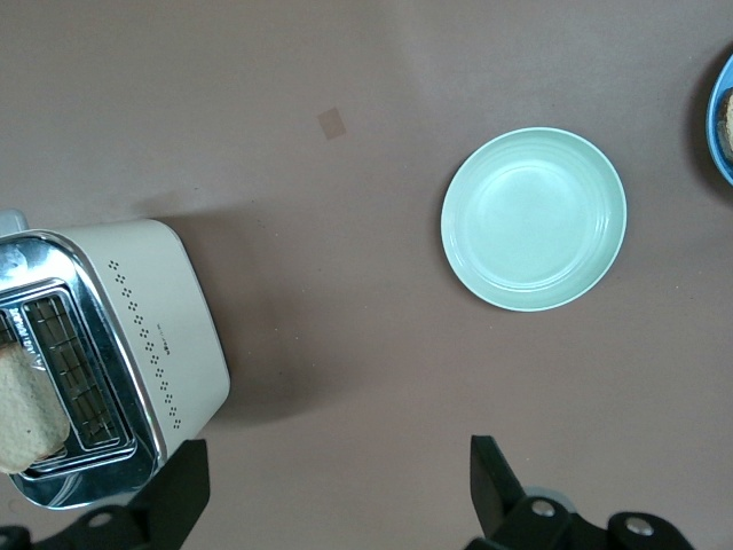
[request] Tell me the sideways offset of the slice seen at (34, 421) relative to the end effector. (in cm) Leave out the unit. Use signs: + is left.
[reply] 27.9
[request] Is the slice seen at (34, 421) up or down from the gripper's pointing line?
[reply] down
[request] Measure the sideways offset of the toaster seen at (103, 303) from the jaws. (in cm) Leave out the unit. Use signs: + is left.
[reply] 21.1
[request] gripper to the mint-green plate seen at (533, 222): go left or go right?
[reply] right
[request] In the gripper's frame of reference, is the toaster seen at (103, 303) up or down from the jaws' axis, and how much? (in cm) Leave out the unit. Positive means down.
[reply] -2.5
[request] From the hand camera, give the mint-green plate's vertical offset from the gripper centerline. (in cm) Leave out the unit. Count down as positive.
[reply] -9.7
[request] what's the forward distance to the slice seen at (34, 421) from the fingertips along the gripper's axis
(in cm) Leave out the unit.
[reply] 20.8
